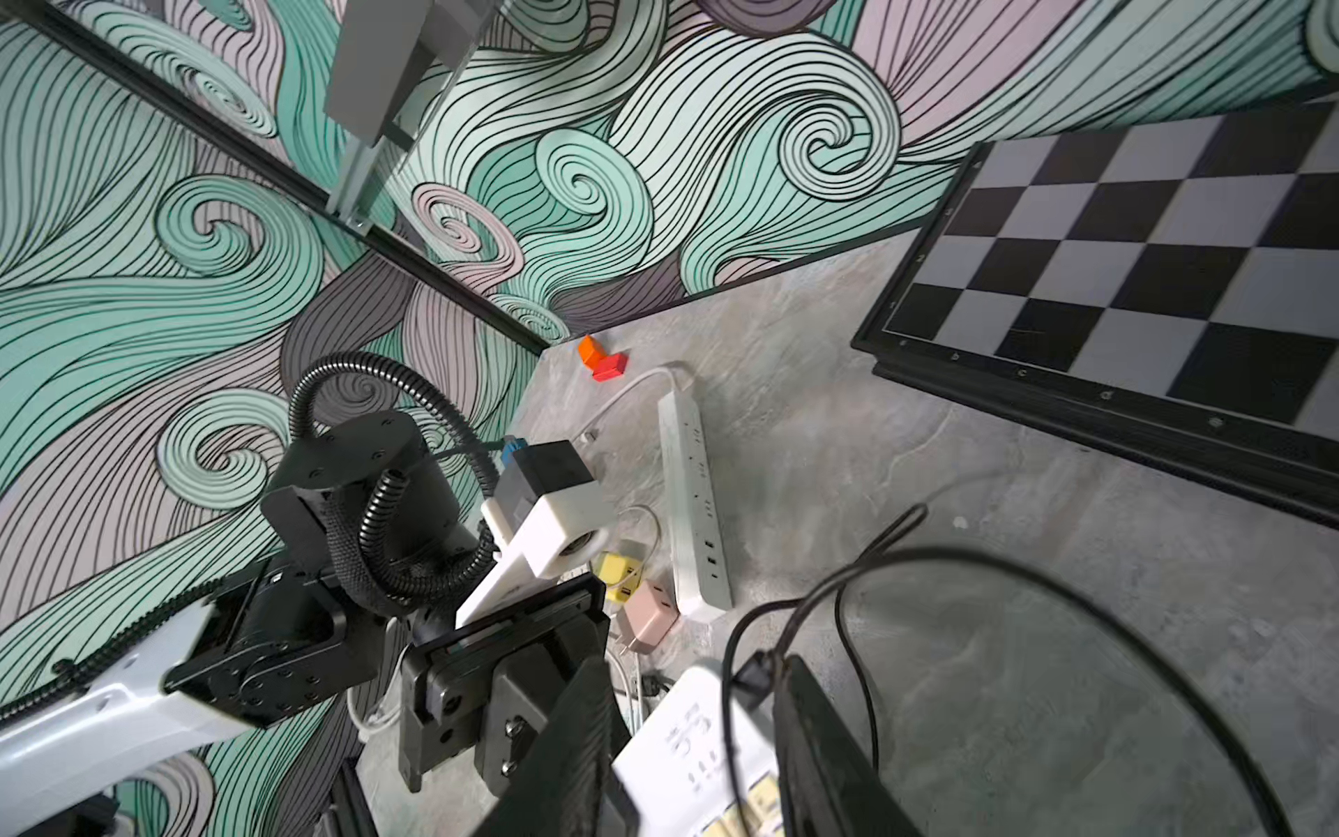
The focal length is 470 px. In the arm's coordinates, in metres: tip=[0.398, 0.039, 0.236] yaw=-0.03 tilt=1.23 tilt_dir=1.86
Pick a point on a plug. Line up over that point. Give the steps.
Plug: at (753, 673)
Going straight down, the gripper lands at: (1003, 751)
Offset right in the picture: about -0.027 m
Offset up in the picture: about 0.013 m
Picture right, in the arm's axes = (cos(yaw), sin(yaw)) = (cos(-0.03), sin(-0.03)) = (1.000, -0.030)
Picture up, in the arm's axes = (-sin(yaw), cos(yaw)) = (0.030, 1.000)
Move = offset right * picture right + offset up * picture up = -0.027 * (1.000, -0.030) + 0.013 * (0.030, 1.000) = (-0.027, 0.014) m
Goal = tip + move = (0.398, 0.039) + (-0.027, 0.014) = (0.371, 0.053) m
Distance to move = sqrt((-0.027)^2 + 0.014^2) = 0.030 m
Lined up already (within 0.02 m)? 0.030 >= 0.02, so no
